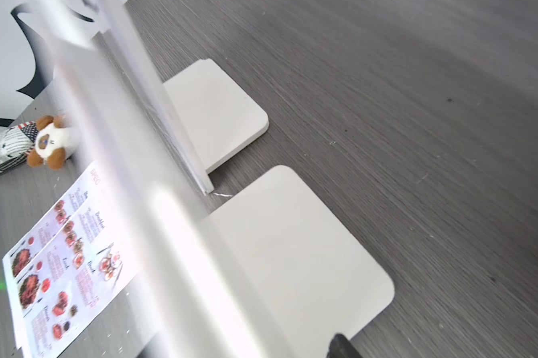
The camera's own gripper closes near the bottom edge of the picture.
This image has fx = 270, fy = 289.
- In order to align with the DIM SUM INN sheet at (63, 282), should the arm translate left or right?
- Left.
- What's the z-distance of the DIM SUM INN sheet at (63, 282) from the camera?
- About 33.3 centimeters.
